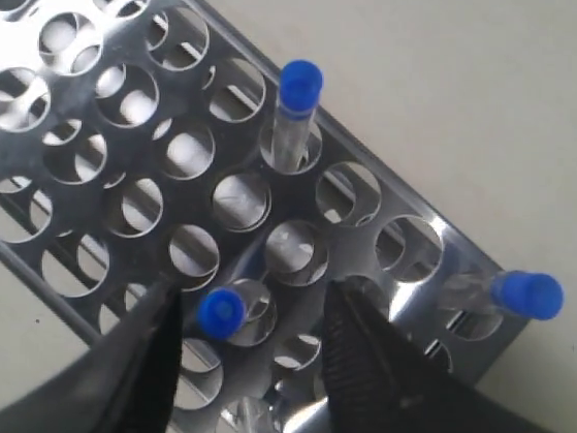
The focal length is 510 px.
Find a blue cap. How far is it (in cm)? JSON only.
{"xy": [530, 294], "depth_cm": 12.9}
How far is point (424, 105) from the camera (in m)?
0.263
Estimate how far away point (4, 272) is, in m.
0.250
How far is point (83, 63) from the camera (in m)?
0.177
